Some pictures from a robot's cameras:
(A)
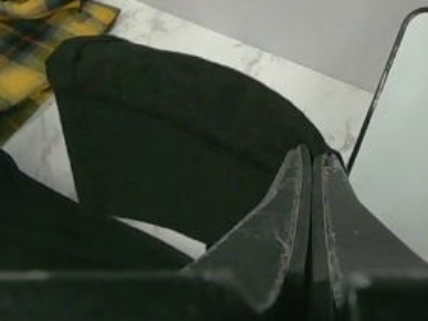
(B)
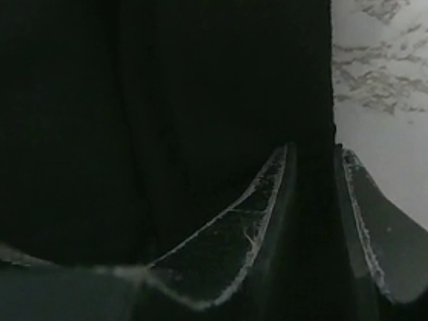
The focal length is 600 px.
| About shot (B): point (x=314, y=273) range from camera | 13.6 cm. |
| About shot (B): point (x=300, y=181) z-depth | 14.1 cm. |
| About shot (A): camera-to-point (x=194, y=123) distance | 19.1 cm. |
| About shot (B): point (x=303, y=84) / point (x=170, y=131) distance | 3.6 cm. |
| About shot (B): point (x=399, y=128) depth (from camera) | 14.2 cm. |
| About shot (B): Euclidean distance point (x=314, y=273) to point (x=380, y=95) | 4.5 cm. |
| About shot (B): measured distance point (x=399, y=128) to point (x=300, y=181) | 2.8 cm. |
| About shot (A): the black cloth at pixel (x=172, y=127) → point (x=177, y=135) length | 0.3 cm. |
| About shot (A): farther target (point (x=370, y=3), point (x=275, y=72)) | Point (x=275, y=72). |
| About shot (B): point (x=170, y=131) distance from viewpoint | 15.4 cm. |
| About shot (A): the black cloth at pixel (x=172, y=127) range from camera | 19.7 cm. |
